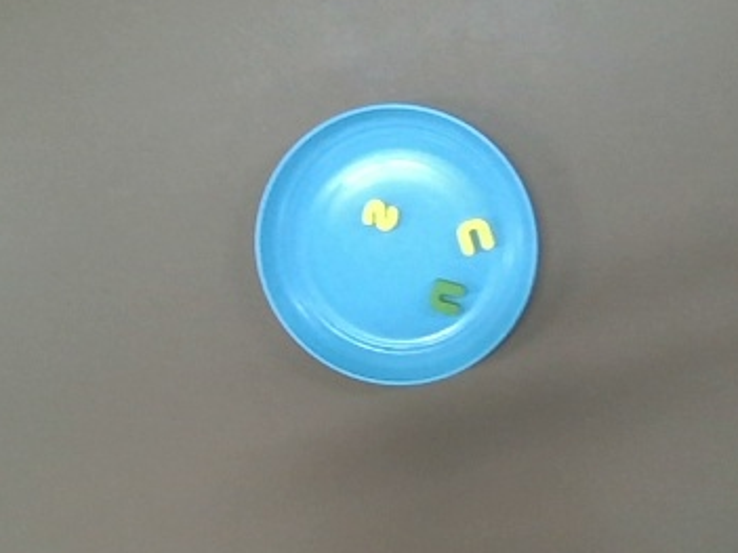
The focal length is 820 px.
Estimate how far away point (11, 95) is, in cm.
59.5
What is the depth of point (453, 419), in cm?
61.4
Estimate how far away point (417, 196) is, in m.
0.575
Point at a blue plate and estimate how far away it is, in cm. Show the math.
Location: (394, 219)
Opposite edges: (257, 244), (537, 244)
Size in the image = 537 - 257 = 280 px
True size: about 19.6 cm
Depth = focal length * true size / size in the image = 820 * 19.6 / 280 = 57.4 cm
